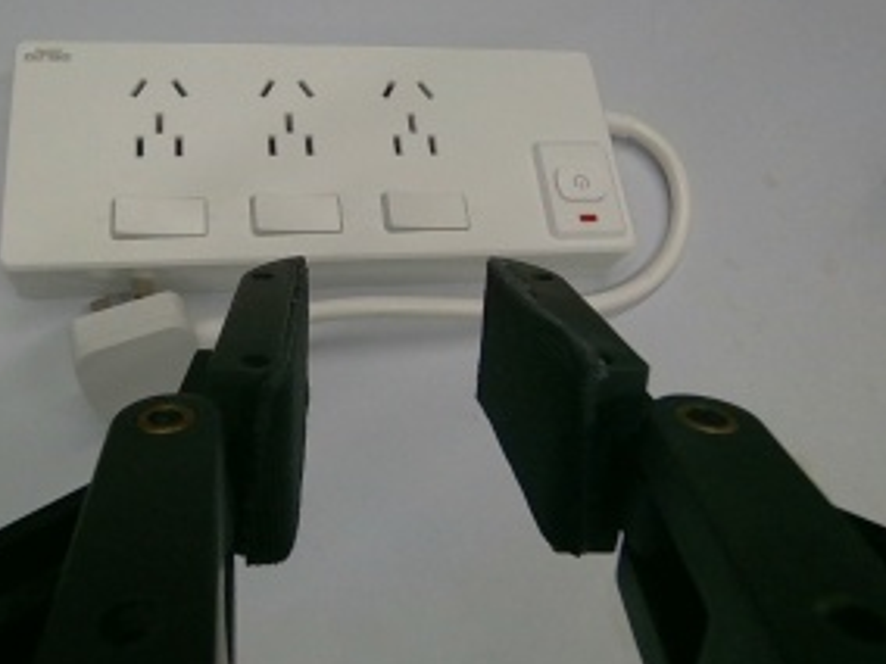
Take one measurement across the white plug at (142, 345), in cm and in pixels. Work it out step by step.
Actual span ≈ 3.4 cm
Endpoints: (79, 373), (191, 325)
Span in pixels = √((191 - 79)² + (373 - 325)²) = 122 px
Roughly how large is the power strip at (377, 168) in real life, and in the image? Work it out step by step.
Actual span ≈ 20.7 cm
Endpoints: (7, 168), (613, 168)
Span in pixels = 613 - 7 = 606 px
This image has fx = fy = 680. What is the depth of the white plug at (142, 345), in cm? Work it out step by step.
Distance = focal length × actual span / span in pixels = 680 × 3.4 / 122 = 19.0 cm
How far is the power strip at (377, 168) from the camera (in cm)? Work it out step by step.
Distance = focal length × actual span / span in pixels = 680 × 20.7 / 606 = 23.2 cm
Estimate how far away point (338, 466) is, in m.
0.22
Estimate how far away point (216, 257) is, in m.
0.22
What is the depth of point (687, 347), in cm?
25.6
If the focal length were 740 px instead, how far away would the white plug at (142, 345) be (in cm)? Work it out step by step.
Distance = focal length × actual span / span in pixels = 740 × 3.4 / 122 = 20.6 cm
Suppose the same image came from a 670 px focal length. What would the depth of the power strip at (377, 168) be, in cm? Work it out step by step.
Distance = focal length × actual span / span in pixels = 670 × 20.7 / 606 = 22.9 cm
